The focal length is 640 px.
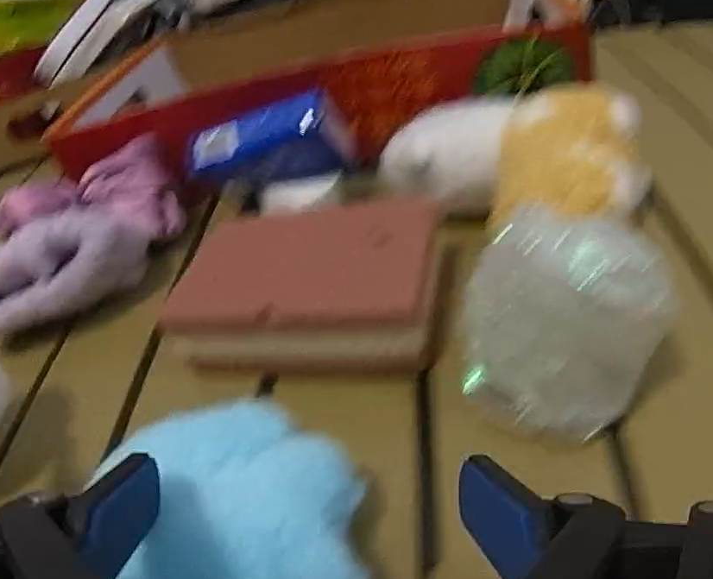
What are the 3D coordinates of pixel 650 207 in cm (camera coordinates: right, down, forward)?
(13.7, -3.9, 27.6)

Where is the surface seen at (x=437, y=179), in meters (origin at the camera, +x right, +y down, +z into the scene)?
(0.036, -0.049, 0.280)

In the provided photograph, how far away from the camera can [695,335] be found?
20.8cm

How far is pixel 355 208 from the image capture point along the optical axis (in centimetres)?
26.5

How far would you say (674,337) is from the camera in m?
0.21

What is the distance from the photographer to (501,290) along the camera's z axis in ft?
0.59

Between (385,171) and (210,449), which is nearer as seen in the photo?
(210,449)

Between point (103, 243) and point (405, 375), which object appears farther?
point (103, 243)

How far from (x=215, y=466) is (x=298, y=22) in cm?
45.8

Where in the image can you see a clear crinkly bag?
[563, 318]

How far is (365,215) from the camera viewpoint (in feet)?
0.85

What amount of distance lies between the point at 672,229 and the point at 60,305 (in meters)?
0.28

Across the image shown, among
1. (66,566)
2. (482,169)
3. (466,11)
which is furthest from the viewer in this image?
(466,11)

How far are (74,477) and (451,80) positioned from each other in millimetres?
262

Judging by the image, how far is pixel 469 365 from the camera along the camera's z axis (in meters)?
0.20

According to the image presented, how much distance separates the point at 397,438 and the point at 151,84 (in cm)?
42.3

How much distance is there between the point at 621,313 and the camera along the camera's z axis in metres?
0.17

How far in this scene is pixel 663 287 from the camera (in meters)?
0.17
